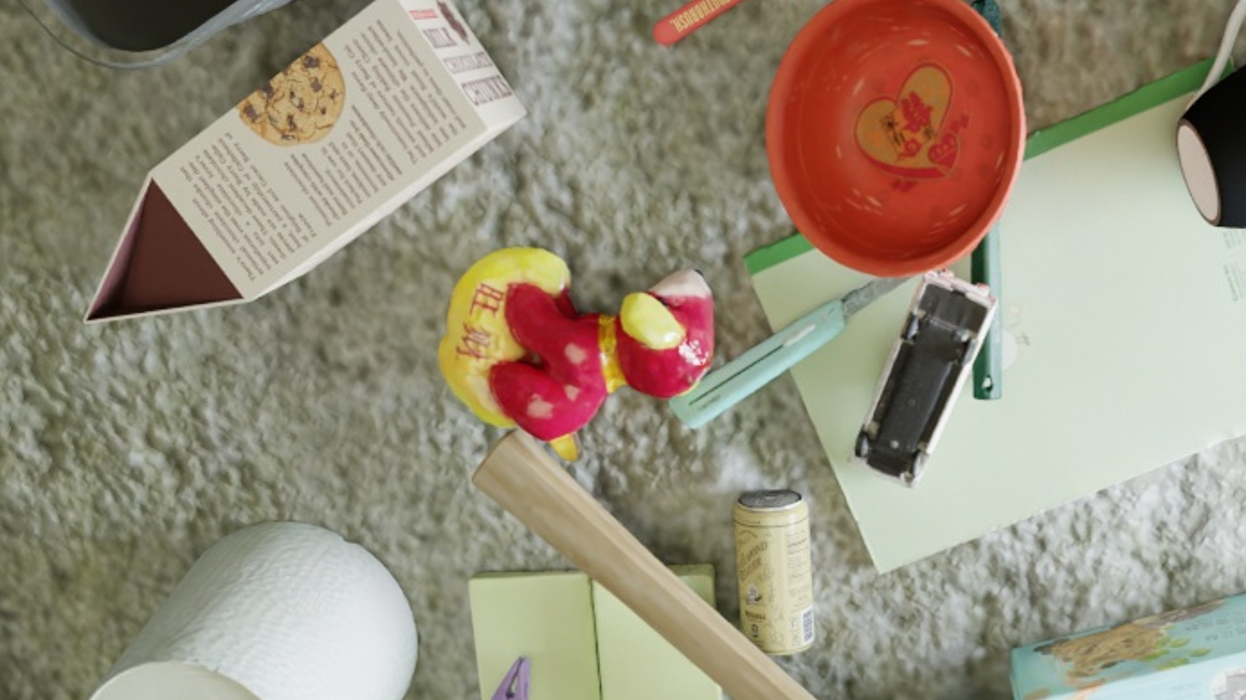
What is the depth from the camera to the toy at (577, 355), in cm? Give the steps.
Edges: (438, 353), (714, 353)
Actual size across the view ~ 13.5 cm
Apparent size = 714 - 438 = 276 px
Focal length ~ 1650 px
Distance = focal length * actual size / apparent size = 1650 * 13.5 / 276 = 80.7 cm
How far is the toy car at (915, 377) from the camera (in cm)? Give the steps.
Edges: (964, 281), (883, 475)
Actual size across the view ~ 10.3 cm
Apparent size = sqrt((964 - 883)**2 + (475 - 281)**2) = 210 px
Distance = focal length * actual size / apparent size = 1650 * 10.3 / 210 = 80.9 cm
